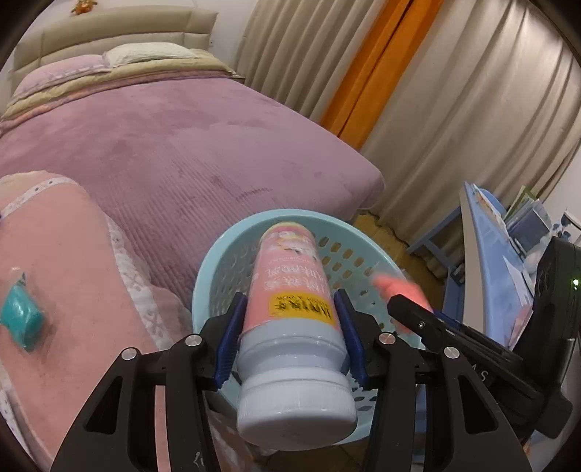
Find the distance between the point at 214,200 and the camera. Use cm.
48.7
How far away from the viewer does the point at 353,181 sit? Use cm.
83.1
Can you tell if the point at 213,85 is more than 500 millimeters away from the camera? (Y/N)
Y.
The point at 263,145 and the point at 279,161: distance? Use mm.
102
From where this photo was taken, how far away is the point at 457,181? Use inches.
47.4
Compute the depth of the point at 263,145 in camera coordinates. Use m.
0.742
